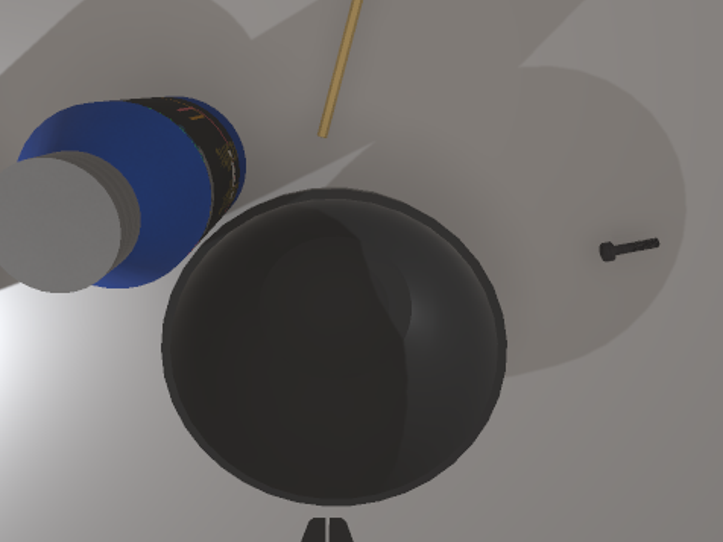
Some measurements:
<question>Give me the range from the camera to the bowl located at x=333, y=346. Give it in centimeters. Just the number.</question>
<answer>24.5</answer>
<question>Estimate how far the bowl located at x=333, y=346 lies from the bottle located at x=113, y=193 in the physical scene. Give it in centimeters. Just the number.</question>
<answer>13.6</answer>
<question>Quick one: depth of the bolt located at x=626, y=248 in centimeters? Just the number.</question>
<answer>23.4</answer>
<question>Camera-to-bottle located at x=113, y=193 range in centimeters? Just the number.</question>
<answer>12.5</answer>
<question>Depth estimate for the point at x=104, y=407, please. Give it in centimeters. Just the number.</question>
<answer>25.6</answer>
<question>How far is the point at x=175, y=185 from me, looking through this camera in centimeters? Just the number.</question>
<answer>14.8</answer>
